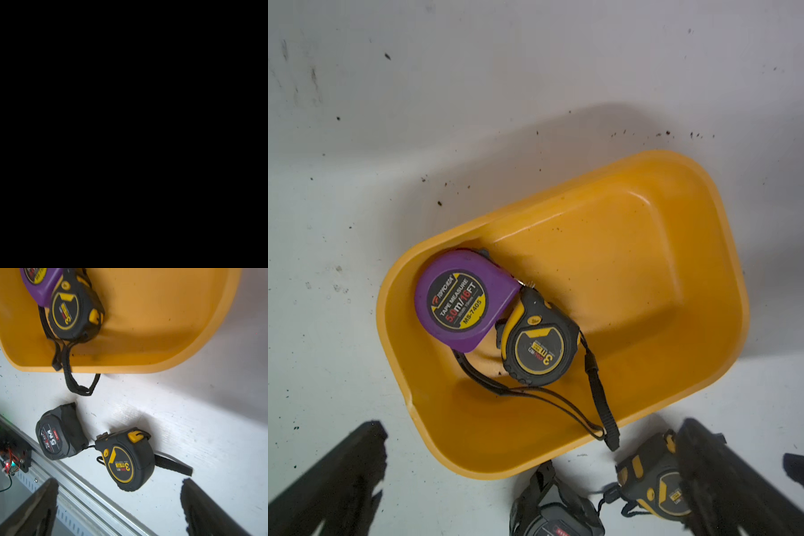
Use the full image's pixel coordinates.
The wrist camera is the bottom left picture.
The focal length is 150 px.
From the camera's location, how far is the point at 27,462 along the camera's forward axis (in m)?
0.302

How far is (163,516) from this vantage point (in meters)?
0.207

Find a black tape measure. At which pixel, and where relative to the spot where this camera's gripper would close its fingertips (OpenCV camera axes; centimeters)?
[58,434], offset (-9.5, -0.7, 10.4)

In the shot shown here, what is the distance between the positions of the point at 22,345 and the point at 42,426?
107 millimetres

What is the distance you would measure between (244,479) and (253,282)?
0.537 ft

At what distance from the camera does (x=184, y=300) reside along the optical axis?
5.81 inches

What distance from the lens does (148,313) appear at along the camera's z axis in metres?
0.161

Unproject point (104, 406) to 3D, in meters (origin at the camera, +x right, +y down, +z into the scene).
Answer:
(-0.042, 0.006, 0.207)

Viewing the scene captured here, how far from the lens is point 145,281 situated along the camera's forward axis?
0.156m

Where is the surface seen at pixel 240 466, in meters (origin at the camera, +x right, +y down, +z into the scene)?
(0.103, 0.059, 0.162)

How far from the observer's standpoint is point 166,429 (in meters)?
0.181

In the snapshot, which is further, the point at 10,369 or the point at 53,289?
the point at 10,369

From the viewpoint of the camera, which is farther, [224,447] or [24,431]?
[24,431]

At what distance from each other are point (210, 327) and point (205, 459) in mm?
131

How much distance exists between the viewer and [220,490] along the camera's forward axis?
0.568 ft

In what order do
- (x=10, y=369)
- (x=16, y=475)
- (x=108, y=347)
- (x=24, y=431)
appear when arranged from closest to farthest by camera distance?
(x=108, y=347) < (x=10, y=369) < (x=24, y=431) < (x=16, y=475)

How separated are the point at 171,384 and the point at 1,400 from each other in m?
0.377

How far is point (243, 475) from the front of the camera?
0.533 ft
